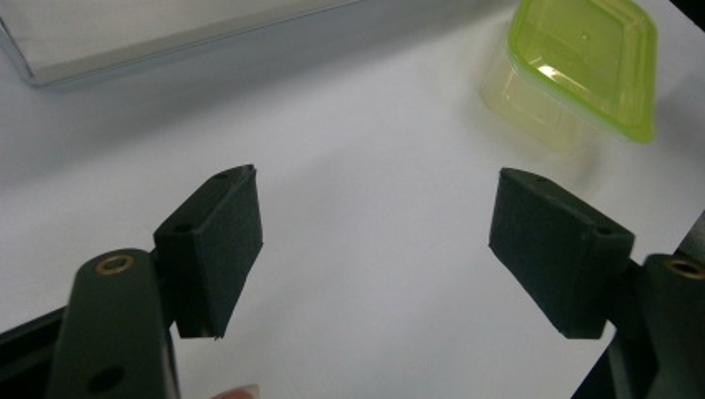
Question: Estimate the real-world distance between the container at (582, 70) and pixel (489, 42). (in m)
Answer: 0.086 metres

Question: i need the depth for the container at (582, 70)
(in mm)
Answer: 238 millimetres

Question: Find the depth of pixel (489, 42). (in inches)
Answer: 11.8 inches

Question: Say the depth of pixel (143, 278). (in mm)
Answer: 67 millimetres

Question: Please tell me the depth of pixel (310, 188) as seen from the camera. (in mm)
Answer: 199 millimetres

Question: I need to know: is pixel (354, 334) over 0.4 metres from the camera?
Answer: no

